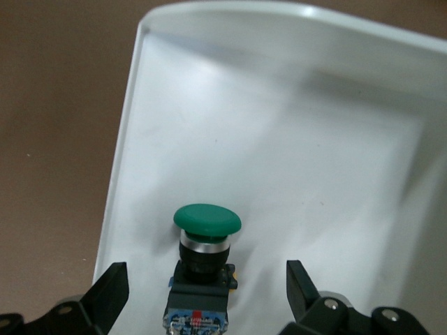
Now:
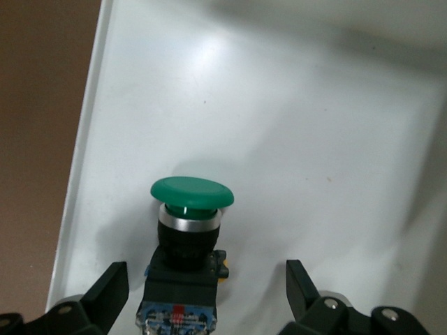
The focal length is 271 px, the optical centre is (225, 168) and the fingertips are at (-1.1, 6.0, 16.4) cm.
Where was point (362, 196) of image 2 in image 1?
[351, 217]
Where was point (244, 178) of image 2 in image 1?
[250, 203]
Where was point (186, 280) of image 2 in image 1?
[203, 290]
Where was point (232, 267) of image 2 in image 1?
[240, 278]
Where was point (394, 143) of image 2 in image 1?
[378, 171]
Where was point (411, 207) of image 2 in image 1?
[393, 227]
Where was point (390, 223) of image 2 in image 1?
[375, 240]
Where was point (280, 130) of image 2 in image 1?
[279, 163]
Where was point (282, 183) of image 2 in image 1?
[282, 207]
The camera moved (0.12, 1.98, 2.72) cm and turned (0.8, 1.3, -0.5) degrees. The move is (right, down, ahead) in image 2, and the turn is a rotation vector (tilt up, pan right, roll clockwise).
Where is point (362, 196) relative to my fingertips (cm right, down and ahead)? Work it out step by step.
In image 1: (351, 217)
Lens distortion: small
Without the rotation = (351, 217) rotated by (-0.8, -1.3, 0.5) degrees = (343, 221)
Disparity in y = 221 − 196 = 25 px
Pixels from centre = 221 − 168 = 53 px
Depth = (focal length × move down − pixels from centre × move ahead) / disparity = (271 × 1.98 − 53 × 2.72) / 25 = (536.58 − 144.16) / 25 = 392.42 / 25 = 15.7 cm
Right of the camera = (x − centre x) × depth / focal length = (362 − 225) × 15.7 / 271 = 7.9 cm
Down from the camera = (y − centre y) × depth / focal length = (196 − 168) × 15.7 / 271 = 1.6 cm
From the fingertips = (right, down, depth) − fingertips = (7.9, 1.6, 15.7) − (-1.1, 6.0, 16.4) = (9.0, -4.4, -0.7) cm
Would the fingertips close on that exact spot? no
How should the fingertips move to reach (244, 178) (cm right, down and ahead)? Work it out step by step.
In image 1: (250, 203)
Lens distortion: small
Without the rotation = (250, 203) rotated by (-0.8, -1.3, 0.5) degrees = (244, 207)
Disparity in y = 207 − 178 = 29 px
Pixels from centre = 207 − 168 = 39 px
Depth = (focal length × move down − pixels from centre × move ahead) / disparity = (271 × 1.98 − 39 × 2.72) / 29 = (536.58 − 106.08) / 29 = 430.5 / 29 = 14.8 cm
Right of the camera = (x − centre x) × depth / focal length = (244 − 225) × 14.8 / 271 = 1.0 cm
Down from the camera = (y − centre y) × depth / focal length = (178 − 168) × 14.8 / 271 = 0.5 cm
From the fingertips = (right, down, depth) − fingertips = (1.0, 0.5, 14.8) − (-1.1, 6.0, 16.4) = (2.1, -5.5, -1.6) cm
Would the fingertips close on that exact spot? no
